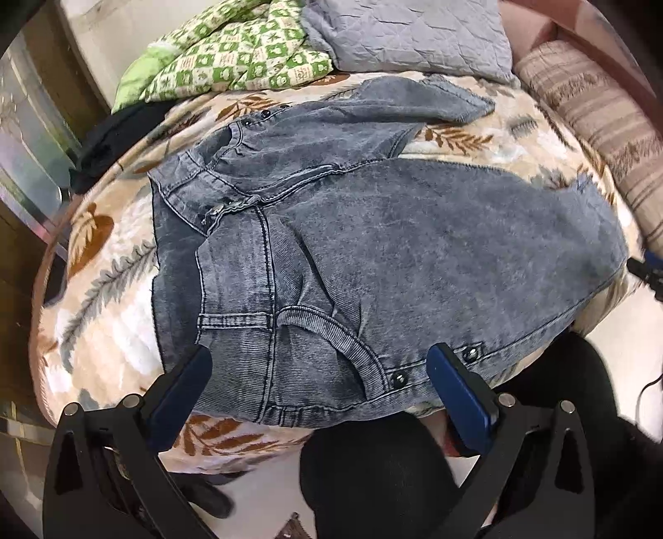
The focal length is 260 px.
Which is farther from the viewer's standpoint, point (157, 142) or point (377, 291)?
point (157, 142)

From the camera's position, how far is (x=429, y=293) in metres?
0.171

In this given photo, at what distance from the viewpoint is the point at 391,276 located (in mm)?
178

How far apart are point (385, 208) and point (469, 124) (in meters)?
0.275

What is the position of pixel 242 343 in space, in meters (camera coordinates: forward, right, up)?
(0.161, -0.052, -0.049)

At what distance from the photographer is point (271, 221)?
20.9cm

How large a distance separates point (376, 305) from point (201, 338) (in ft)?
0.415

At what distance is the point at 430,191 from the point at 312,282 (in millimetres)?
147

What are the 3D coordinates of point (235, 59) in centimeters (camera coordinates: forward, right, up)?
(36.3, -17.2, 42.9)

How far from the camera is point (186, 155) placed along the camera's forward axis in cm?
28.2

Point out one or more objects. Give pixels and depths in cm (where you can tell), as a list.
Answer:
- leaf-print blanket [103,299]: 19.5 cm
- pants [373,257]: 18.6 cm
- grey pillow [410,37]
- green checked quilt [232,54]

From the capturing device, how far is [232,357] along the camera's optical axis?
0.513ft

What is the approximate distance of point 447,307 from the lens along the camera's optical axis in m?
0.166

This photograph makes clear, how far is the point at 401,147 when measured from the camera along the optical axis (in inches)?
10.49

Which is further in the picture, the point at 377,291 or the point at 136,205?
the point at 136,205

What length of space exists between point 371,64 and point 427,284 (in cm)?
53.6

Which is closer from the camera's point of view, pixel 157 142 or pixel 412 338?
pixel 412 338

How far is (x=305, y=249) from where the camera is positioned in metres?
0.193
